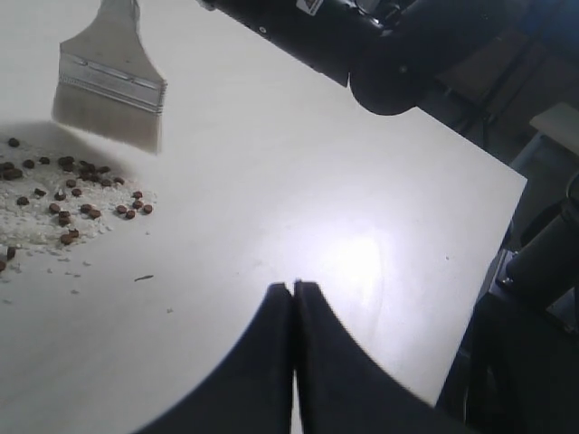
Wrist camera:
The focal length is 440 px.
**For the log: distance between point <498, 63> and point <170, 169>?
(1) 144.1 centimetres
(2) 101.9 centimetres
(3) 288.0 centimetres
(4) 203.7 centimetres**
3

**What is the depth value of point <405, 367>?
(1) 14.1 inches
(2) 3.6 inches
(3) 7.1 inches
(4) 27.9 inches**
1

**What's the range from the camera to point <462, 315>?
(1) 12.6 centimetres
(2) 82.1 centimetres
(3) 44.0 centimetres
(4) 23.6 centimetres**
3

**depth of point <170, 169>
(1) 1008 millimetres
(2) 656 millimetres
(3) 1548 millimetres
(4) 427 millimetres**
4

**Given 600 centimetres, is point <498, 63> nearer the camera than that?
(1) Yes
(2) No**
1

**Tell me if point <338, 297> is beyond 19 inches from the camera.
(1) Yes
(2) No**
2

